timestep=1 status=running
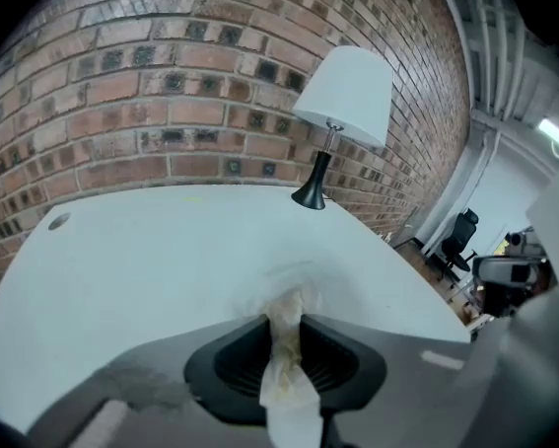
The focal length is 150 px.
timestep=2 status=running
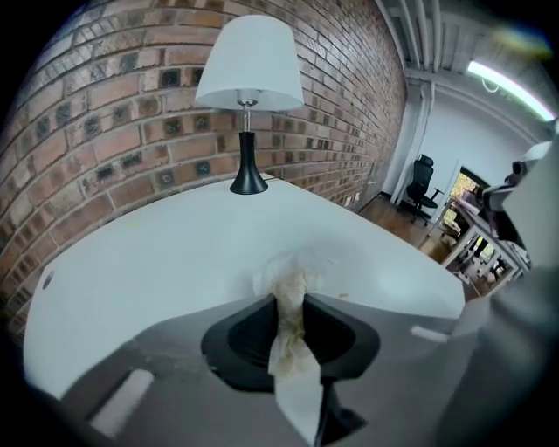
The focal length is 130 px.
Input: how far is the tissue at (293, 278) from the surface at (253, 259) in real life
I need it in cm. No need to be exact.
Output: 7 cm.
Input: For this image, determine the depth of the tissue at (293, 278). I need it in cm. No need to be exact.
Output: 11 cm.
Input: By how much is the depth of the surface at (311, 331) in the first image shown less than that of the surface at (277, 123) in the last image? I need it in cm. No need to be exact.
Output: 29 cm.
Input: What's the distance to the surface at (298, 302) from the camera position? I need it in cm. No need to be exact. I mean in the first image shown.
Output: 10 cm.
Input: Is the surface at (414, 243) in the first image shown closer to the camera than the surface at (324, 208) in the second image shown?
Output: No.
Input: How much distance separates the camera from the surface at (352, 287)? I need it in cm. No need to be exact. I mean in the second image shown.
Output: 13 cm.
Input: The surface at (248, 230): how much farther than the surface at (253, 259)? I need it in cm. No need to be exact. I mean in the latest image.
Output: 4 cm.
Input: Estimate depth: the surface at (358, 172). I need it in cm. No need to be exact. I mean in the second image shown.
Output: 104 cm.
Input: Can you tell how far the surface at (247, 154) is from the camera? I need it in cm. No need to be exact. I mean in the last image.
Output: 25 cm.
